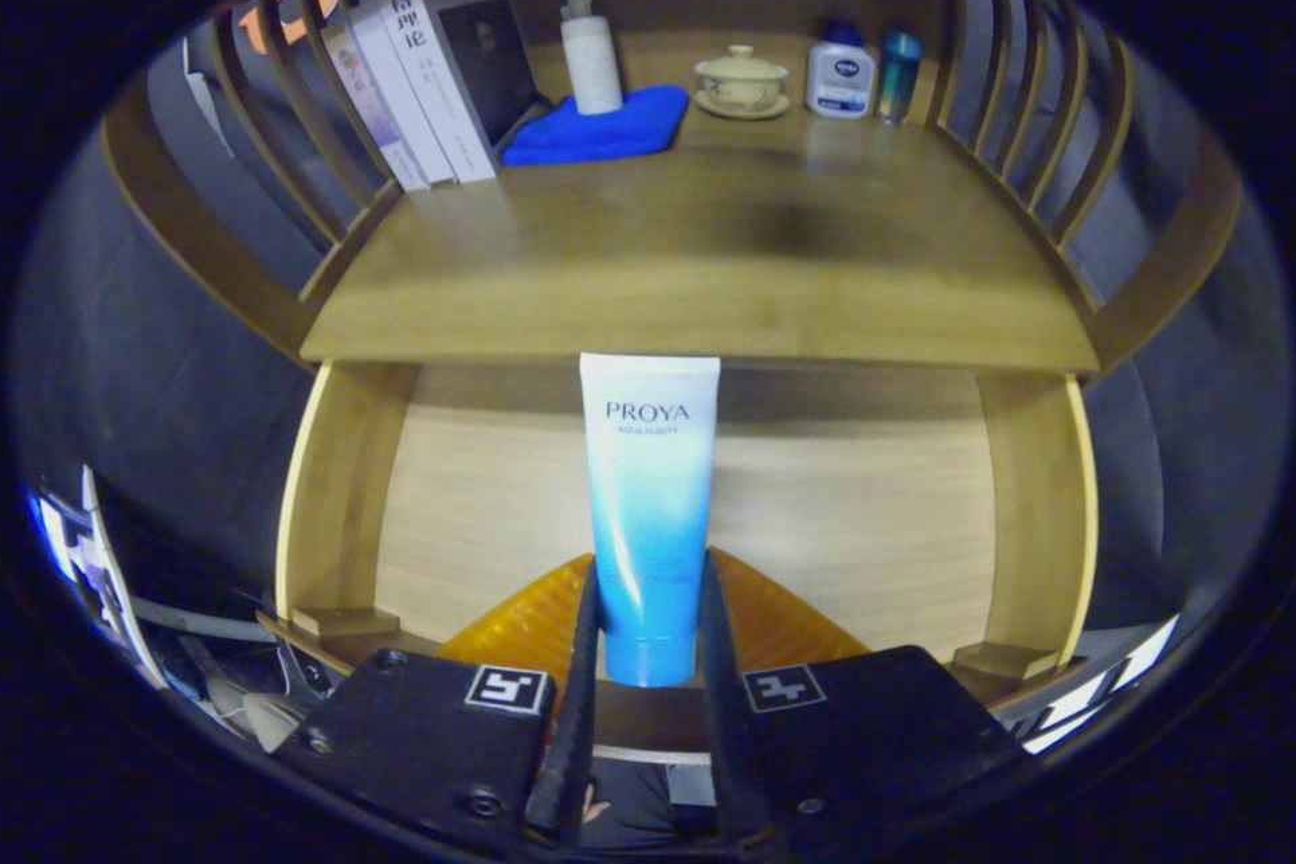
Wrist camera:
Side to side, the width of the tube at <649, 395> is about 3 cm.
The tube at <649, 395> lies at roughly 11 cm from the camera.
